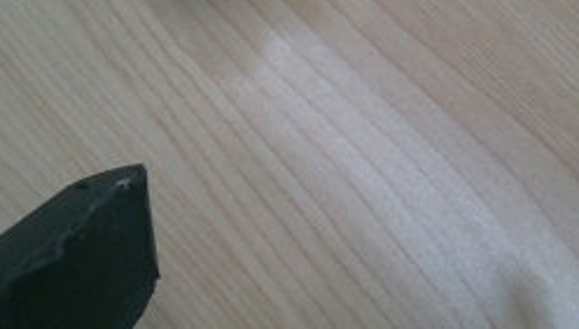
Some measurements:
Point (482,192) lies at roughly 134 millimeters from the camera.
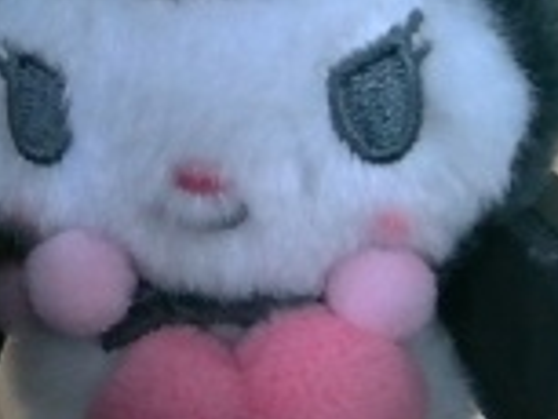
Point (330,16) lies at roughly 69 millimeters from the camera.
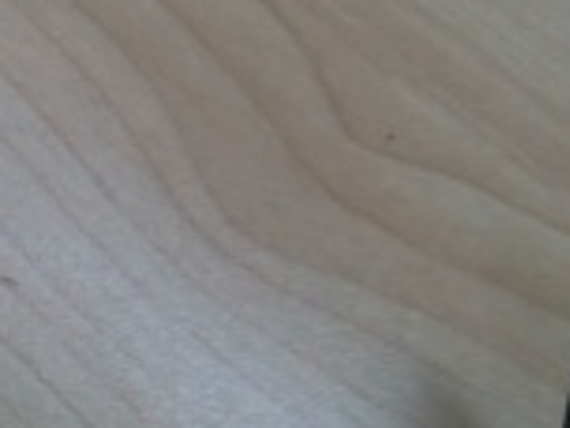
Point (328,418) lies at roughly 111 millimeters from the camera.
